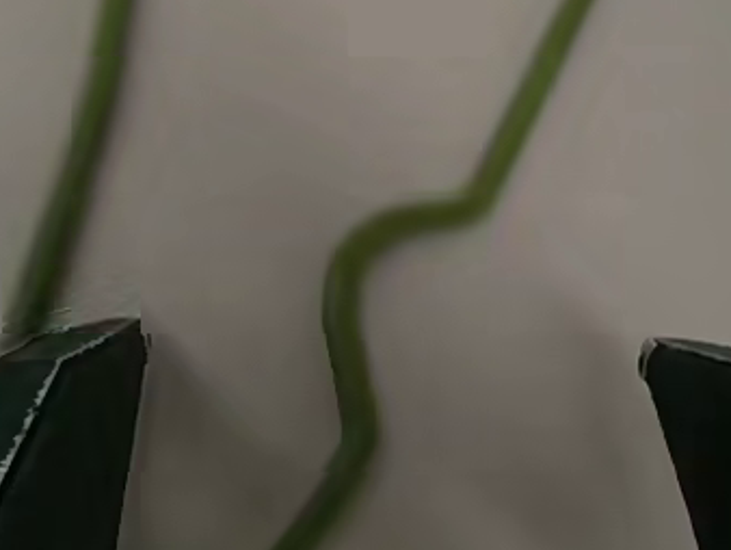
Q1. Report the depth value at the point at 180,286.
[1] 209 mm
[2] 371 mm
[3] 658 mm
[4] 118 mm
A1. [4] 118 mm

Q2. What's farther from the viewpoint: the point at 507,247 or the point at 656,377?
[1] the point at 656,377
[2] the point at 507,247
A2. [2] the point at 507,247

Q3. Depth estimate for the point at 135,462, please.
[1] 70 mm
[2] 169 mm
[3] 109 mm
A3. [3] 109 mm

